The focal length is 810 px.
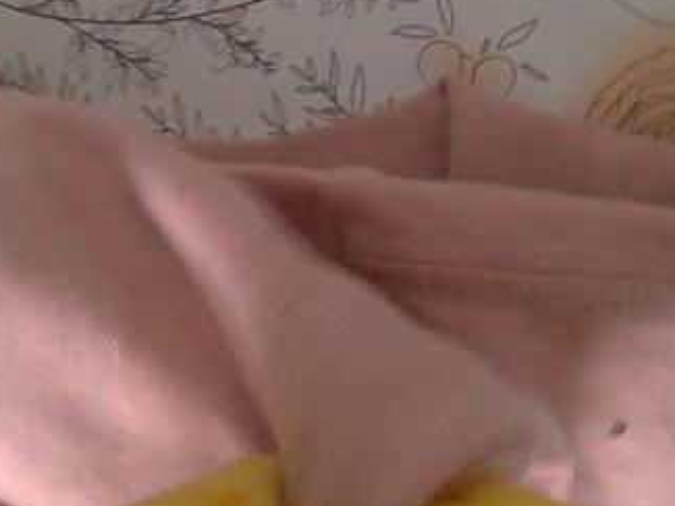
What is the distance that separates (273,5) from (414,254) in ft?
0.21

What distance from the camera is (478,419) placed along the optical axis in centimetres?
8.7

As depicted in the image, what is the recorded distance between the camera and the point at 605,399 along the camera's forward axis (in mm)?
133

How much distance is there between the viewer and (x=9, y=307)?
114 millimetres

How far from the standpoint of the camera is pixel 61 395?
0.12m

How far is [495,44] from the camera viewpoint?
15.1 cm

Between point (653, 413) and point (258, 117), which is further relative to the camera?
point (258, 117)

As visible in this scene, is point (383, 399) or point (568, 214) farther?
point (568, 214)

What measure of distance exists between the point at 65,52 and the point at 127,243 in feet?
0.28

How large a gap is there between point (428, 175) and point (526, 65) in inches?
1.09

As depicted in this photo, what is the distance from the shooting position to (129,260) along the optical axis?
0.382 ft

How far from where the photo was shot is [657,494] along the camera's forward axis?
0.14 metres

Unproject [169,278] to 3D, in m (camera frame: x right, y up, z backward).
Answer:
(-0.024, -0.004, -0.116)

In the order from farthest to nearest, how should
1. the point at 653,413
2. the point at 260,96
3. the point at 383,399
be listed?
the point at 260,96 > the point at 653,413 > the point at 383,399

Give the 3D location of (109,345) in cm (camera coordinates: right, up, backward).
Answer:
(-3.1, -1.3, -11.2)

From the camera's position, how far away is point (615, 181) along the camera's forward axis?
0.14 metres

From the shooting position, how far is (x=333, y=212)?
13.7 centimetres

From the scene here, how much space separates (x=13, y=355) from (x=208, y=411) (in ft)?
0.10

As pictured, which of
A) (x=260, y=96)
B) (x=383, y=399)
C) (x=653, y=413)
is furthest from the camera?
(x=260, y=96)

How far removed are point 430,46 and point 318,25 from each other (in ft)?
0.08

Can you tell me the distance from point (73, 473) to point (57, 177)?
44 mm

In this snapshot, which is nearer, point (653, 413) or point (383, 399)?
point (383, 399)

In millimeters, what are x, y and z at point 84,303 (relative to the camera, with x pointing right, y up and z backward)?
(-35, -7, -113)
